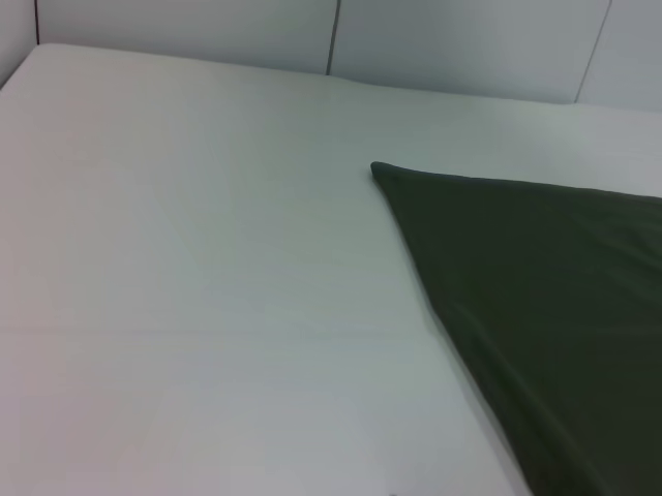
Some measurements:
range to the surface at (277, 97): 783 mm
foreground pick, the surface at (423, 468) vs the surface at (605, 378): the surface at (423, 468)
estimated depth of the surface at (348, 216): 528 mm
